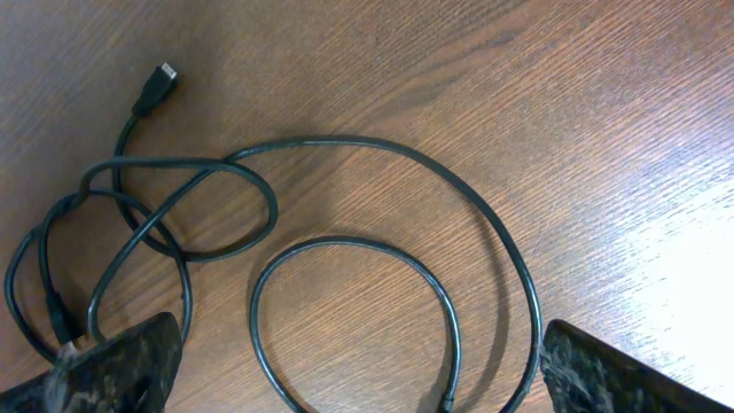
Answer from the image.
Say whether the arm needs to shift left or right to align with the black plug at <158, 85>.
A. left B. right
A. left
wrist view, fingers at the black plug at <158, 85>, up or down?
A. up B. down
A. up
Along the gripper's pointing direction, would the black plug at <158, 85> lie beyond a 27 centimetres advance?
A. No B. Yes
A. No
